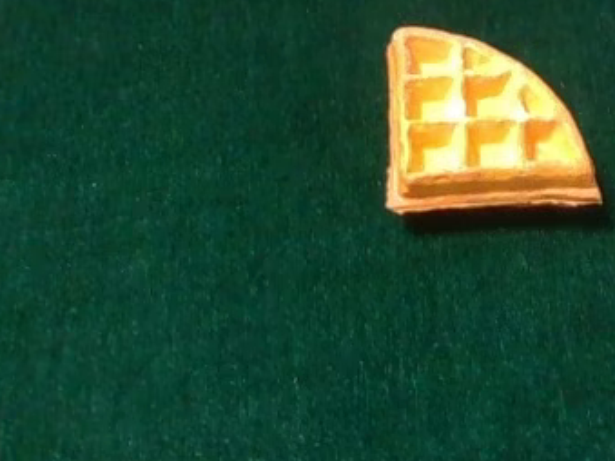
Q1. How far off is the spot at pixel (287, 80) from whoever took this picture?
A. 103.8 cm
B. 50.3 cm
A1. B

Q2. Guess how far the spot at pixel (283, 164) is from the lens.
A. 25.7 cm
B. 13.7 cm
C. 90.6 cm
D. 48.2 cm
A2. D

Q3. Depth check: which is nearer the camera, the spot at pixel (501, 171) or the spot at pixel (398, 29)?
A. the spot at pixel (398, 29)
B. the spot at pixel (501, 171)
A3. B

Q4. How far into the scene is the spot at pixel (586, 316), counting from the camera?
A. 43.3 cm
B. 89.5 cm
A4. A

Q5. If I'm looking through this camera, how far away is the spot at pixel (225, 460)?
A. 42.4 cm
B. 97.1 cm
C. 64.1 cm
A5. A

Q6. Work out how far the spot at pixel (367, 334) is from the camera's viewpoint.
A. 82.8 cm
B. 44.0 cm
C. 12.4 cm
D. 23.4 cm
A6. B

